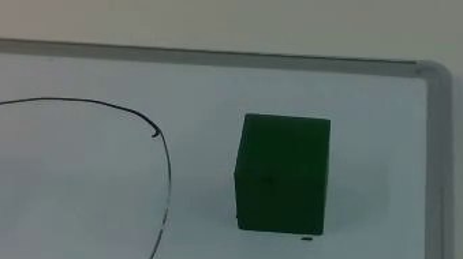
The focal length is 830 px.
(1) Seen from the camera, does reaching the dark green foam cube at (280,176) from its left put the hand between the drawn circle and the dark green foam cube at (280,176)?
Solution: yes
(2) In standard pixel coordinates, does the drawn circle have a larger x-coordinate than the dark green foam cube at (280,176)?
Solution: no
